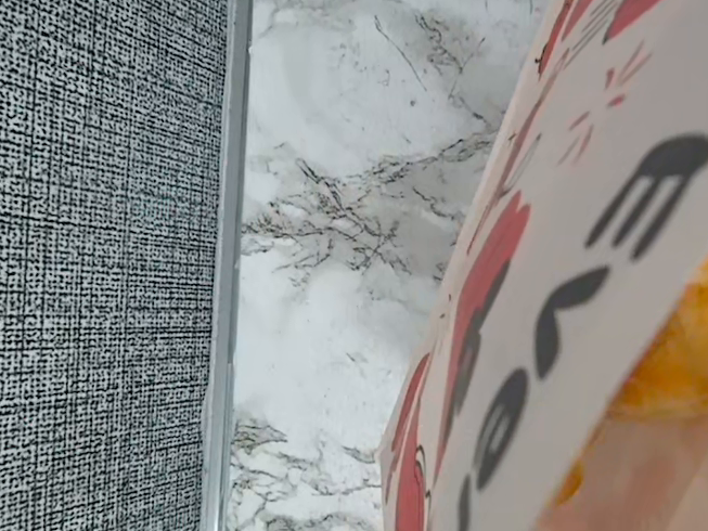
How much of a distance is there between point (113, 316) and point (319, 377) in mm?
137

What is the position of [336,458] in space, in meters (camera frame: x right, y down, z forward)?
(-0.008, 0.101, 0.397)

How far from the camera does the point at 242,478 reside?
428 mm

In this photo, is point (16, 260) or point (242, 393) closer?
point (16, 260)

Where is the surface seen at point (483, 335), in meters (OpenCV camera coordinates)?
(0.018, 0.009, 0.100)

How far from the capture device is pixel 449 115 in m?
0.374

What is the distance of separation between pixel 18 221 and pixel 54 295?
0.043 meters

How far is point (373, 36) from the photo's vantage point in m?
0.397

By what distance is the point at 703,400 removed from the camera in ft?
0.702

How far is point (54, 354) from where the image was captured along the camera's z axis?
41.6 centimetres

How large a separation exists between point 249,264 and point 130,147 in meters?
0.103

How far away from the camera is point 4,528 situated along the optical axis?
0.394 meters

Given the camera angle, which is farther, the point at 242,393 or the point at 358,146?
the point at 242,393

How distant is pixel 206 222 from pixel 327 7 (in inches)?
6.63

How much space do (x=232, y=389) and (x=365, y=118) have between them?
17.2 centimetres

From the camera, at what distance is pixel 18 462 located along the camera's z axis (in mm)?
400

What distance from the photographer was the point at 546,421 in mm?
75

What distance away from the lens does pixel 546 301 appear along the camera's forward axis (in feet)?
0.280

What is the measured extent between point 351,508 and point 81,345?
0.591ft

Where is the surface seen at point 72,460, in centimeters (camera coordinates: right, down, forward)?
(-16.2, 10.7, 42.7)
